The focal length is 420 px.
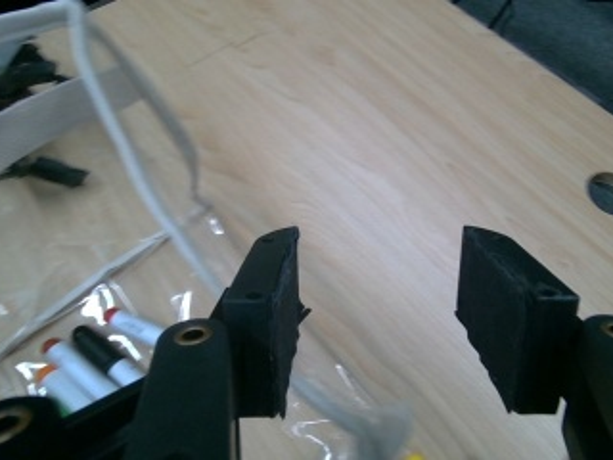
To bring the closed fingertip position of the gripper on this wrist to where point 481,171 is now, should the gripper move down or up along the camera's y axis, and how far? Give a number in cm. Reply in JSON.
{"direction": "up", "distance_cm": 6.2}

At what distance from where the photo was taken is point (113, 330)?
13.16 inches

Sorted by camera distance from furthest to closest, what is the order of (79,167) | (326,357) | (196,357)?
(79,167), (326,357), (196,357)

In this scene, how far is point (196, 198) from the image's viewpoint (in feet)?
1.254

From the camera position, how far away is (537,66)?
44.3 centimetres

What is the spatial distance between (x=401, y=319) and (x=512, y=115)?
250 mm

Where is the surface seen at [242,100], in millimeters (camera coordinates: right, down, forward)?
(-65, -134, 439)

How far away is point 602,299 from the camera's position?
321 millimetres

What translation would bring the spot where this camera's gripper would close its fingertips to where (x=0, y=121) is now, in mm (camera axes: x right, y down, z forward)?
(-178, -63, 120)

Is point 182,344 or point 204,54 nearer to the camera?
point 182,344

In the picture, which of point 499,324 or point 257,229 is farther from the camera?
point 257,229

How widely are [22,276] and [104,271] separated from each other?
6.9 centimetres

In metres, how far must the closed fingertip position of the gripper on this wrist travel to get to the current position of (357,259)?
0.241

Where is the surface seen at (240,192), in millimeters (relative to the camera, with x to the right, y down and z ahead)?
(-59, -34, 388)

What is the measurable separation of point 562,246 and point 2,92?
489 millimetres

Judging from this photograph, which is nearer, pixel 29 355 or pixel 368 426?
pixel 368 426

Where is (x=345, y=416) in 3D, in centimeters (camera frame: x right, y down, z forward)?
(2.8, 13.3, 29.5)

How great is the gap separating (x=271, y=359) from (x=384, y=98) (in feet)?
1.321

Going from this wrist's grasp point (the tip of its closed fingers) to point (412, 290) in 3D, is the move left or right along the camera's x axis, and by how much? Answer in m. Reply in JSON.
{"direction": "right", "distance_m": 0.068}

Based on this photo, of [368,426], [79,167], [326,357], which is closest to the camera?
[368,426]

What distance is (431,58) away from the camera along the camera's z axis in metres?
0.455

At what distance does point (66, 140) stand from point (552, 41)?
154.6cm

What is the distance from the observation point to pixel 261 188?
0.388 meters

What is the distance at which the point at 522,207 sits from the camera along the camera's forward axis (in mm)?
364

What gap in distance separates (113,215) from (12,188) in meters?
0.102

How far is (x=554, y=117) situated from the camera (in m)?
0.409

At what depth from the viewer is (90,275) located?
35.7 cm
